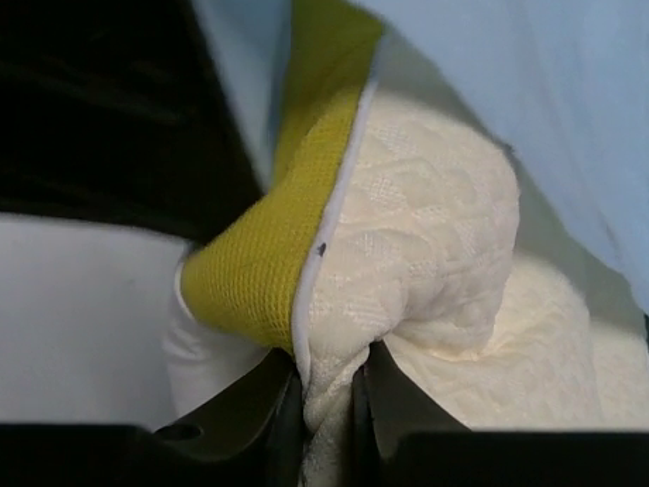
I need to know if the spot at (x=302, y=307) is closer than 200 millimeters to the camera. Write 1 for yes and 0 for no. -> 1
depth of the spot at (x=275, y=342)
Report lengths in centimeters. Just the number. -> 10.8
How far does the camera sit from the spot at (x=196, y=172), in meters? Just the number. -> 0.115
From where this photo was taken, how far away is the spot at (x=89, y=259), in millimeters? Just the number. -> 383
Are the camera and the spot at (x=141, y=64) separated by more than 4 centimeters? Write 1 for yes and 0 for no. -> 1
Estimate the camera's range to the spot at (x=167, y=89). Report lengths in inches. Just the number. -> 4.0
